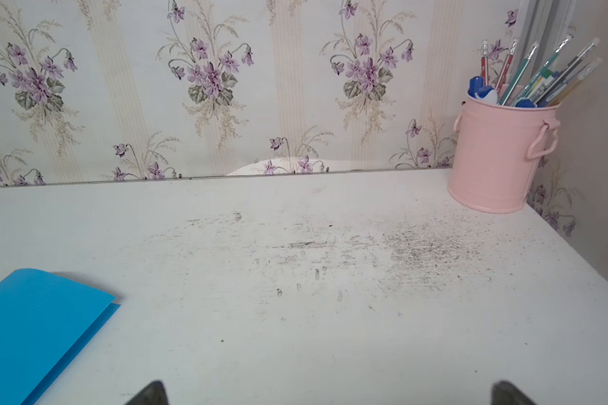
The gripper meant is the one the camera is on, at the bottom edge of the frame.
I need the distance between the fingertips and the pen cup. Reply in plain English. 35.5 centimeters away.
